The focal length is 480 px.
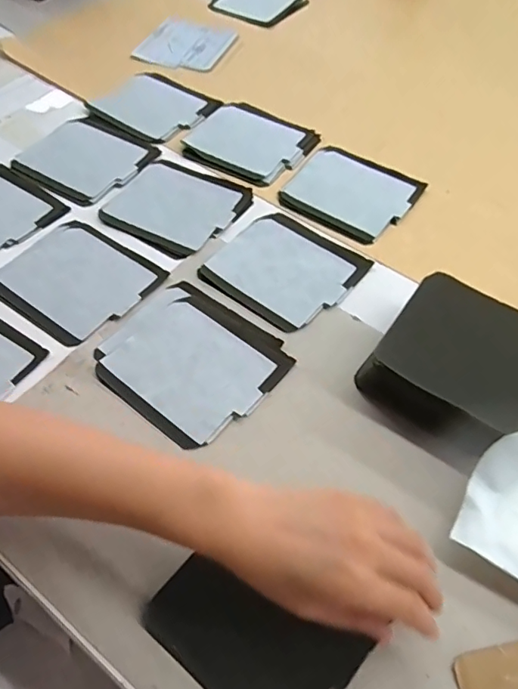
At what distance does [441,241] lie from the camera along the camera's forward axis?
0.563 meters

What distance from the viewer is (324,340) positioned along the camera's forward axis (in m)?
0.476

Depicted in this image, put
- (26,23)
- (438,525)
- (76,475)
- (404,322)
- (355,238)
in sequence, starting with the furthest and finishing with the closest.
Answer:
(26,23), (355,238), (404,322), (438,525), (76,475)

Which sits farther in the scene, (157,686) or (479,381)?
(479,381)

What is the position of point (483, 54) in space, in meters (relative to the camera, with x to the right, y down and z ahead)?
(0.346, -0.447, 0.789)

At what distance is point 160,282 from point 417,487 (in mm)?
319

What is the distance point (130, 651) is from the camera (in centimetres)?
31.3

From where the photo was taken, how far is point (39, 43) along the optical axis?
0.804m

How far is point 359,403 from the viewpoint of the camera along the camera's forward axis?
44.5 centimetres

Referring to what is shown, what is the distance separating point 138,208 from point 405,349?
340 mm

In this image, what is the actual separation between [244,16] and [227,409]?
727 millimetres

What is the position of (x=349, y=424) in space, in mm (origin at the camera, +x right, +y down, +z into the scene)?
(82, 73, 433)

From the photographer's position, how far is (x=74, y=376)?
432 mm

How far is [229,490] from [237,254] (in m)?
0.307

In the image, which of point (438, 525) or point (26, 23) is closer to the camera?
point (438, 525)

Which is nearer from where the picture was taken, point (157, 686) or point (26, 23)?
point (157, 686)

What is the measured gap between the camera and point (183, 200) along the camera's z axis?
1.860 feet

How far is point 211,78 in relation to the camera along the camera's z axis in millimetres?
726

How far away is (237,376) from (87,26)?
28.37 inches

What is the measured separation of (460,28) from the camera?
2.673ft

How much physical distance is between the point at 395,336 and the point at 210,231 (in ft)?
0.810

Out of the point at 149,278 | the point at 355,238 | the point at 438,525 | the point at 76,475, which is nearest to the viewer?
the point at 76,475

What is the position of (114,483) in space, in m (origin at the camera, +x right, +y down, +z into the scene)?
(-0.091, 0.087, 0.291)
